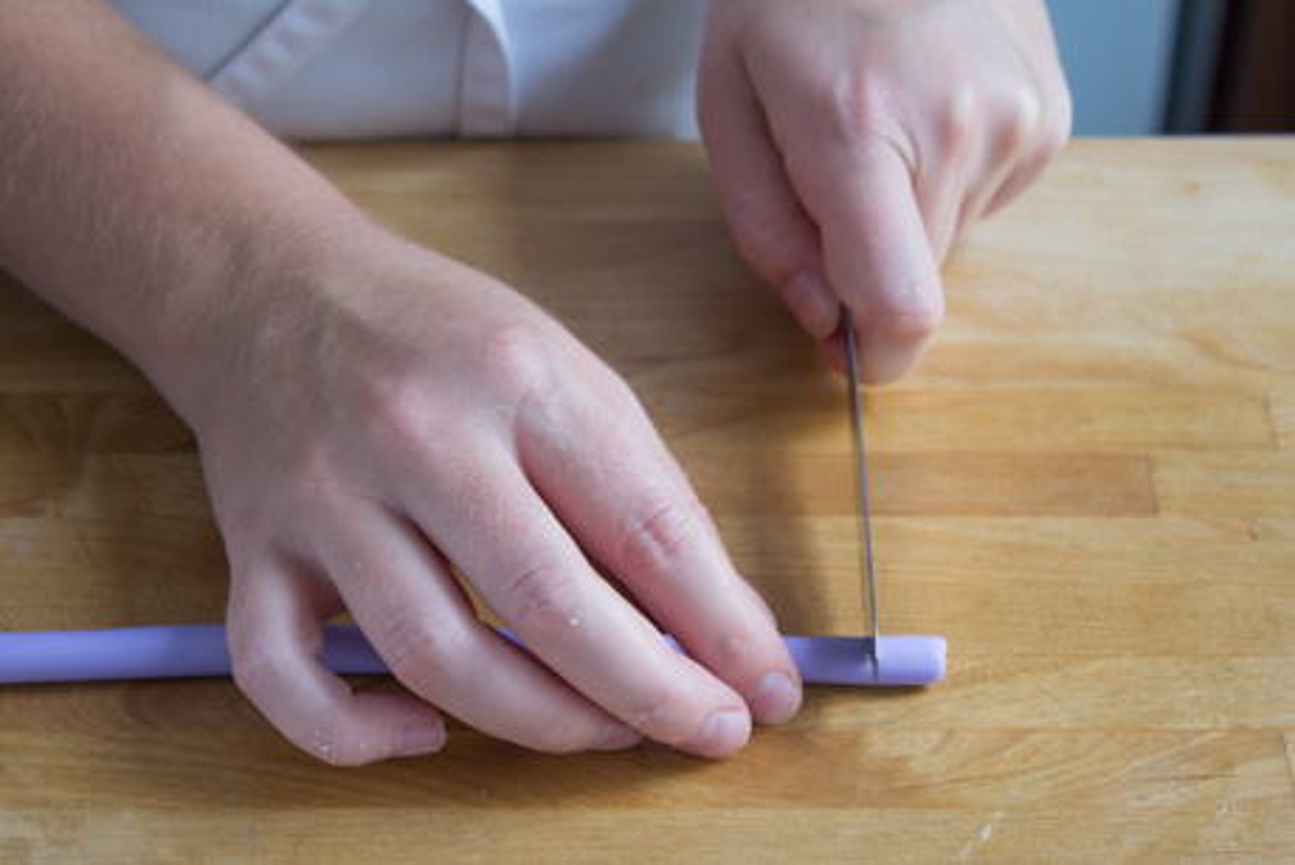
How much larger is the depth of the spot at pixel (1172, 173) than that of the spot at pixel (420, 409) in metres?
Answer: approximately 0.120 m
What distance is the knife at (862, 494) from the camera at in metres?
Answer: approximately 0.422 m
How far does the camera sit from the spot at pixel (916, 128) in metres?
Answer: approximately 0.440 m
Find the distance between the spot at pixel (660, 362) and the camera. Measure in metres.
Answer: approximately 0.457 m
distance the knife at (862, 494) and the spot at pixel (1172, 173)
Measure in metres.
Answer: approximately 0.166 m
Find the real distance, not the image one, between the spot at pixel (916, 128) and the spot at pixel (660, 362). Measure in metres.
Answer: approximately 0.094 m
